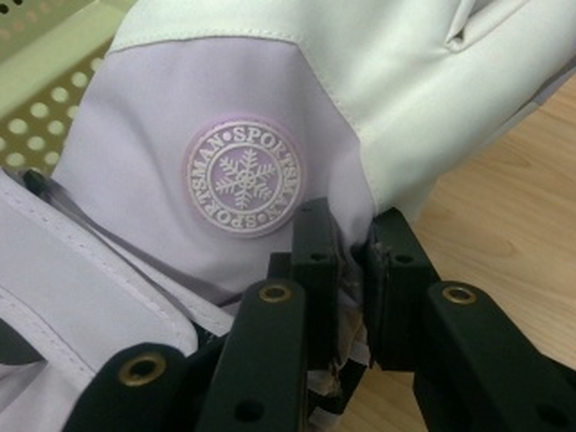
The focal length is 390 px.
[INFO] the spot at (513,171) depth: 248 mm
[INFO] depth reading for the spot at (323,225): 88 mm
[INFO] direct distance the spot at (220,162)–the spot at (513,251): 200 mm
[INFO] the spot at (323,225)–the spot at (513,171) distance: 215 mm
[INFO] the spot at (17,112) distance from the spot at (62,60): 181 mm
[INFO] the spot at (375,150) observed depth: 92 mm
